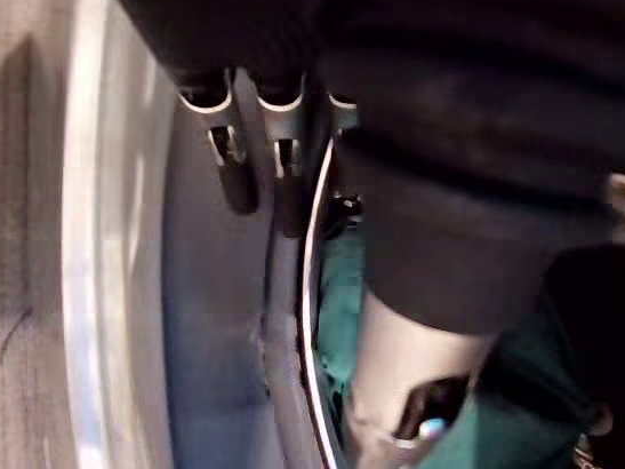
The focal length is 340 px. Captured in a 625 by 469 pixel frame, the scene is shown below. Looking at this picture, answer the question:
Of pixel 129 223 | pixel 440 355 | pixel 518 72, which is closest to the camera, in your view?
pixel 518 72

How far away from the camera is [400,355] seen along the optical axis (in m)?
0.069

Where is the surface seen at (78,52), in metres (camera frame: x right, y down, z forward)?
(-0.073, -0.057, 0.111)

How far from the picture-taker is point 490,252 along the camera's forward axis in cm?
5.1

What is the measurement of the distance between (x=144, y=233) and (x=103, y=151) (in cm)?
2.9

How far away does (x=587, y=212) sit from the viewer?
4.8cm

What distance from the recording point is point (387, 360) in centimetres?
7.2

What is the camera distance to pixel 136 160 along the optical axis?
119 millimetres

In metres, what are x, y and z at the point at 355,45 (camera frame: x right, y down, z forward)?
(0.006, -0.027, 0.050)

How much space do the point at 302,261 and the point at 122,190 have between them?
0.216 ft

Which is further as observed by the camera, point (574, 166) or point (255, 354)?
point (255, 354)

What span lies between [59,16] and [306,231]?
0.109m

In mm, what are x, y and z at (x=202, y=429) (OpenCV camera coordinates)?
(-39, 69, 124)

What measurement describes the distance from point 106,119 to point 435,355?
119 millimetres

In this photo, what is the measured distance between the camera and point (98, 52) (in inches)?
4.42

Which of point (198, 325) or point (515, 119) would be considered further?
point (198, 325)

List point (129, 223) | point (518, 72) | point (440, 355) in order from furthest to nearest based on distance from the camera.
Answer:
1. point (129, 223)
2. point (440, 355)
3. point (518, 72)

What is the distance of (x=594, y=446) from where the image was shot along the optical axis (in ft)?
0.413

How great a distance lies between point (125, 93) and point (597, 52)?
0.125 m

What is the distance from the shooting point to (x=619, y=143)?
43mm

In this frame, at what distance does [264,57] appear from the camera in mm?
60

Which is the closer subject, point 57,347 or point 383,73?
point 383,73

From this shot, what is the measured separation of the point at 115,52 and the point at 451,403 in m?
0.138
